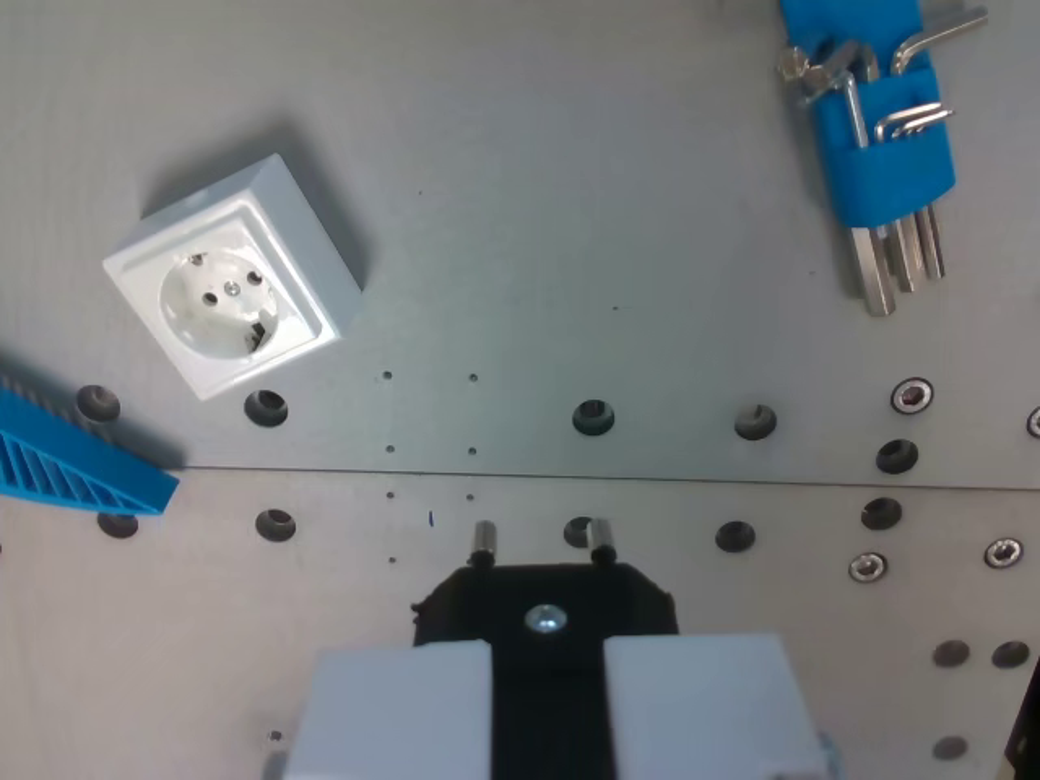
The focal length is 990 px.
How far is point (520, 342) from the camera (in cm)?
40.8
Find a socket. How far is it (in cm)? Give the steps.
Pixel: (221, 272)
Endpoints: (151, 332), (322, 230)
Apparent size = sqrt((322 - 151)**2 + (332 - 230)**2) = 199 px
Actual size ~ 7.3 cm
Distance = focal length * actual size / apparent size = 990 * 7.3 / 199 = 36.3 cm
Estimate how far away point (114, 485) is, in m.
0.404
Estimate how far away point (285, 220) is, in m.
0.351
